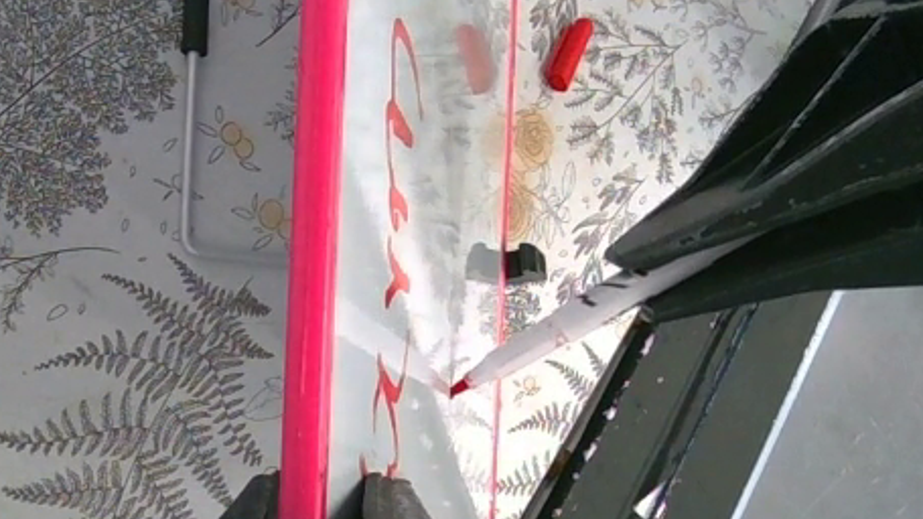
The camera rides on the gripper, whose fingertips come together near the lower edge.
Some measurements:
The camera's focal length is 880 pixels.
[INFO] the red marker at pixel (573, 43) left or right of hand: Right
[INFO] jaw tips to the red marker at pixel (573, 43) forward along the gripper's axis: 0.346m
